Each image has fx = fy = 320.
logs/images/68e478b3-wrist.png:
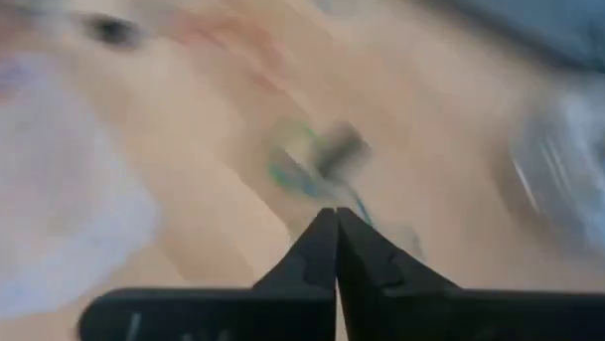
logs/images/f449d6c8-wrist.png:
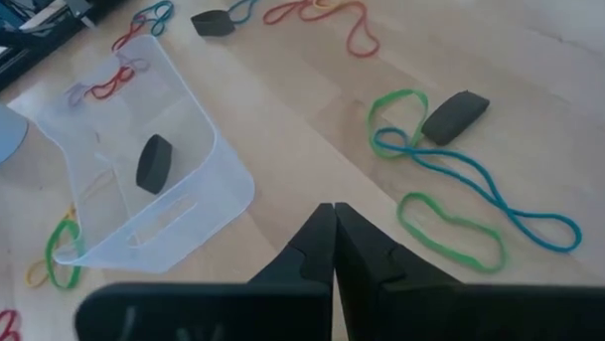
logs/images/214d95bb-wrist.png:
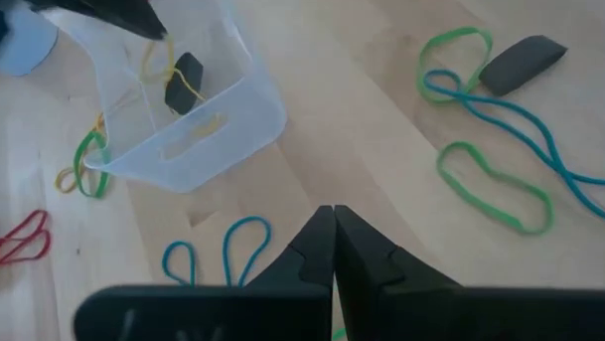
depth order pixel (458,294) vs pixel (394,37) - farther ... pixel (394,37)
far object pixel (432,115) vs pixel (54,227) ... pixel (54,227)
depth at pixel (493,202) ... 20 cm
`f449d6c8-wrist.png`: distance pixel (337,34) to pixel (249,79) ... 11 cm
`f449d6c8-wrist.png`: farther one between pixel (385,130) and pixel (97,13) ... pixel (97,13)
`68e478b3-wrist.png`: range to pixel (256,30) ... 35 cm
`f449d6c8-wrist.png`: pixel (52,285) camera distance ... 30 cm
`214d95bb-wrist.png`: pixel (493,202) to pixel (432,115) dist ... 7 cm
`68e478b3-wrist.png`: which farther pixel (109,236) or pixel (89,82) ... pixel (89,82)
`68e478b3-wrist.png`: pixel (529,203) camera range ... 26 cm
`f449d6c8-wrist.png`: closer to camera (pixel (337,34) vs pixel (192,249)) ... pixel (192,249)
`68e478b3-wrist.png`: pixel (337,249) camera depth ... 8 cm
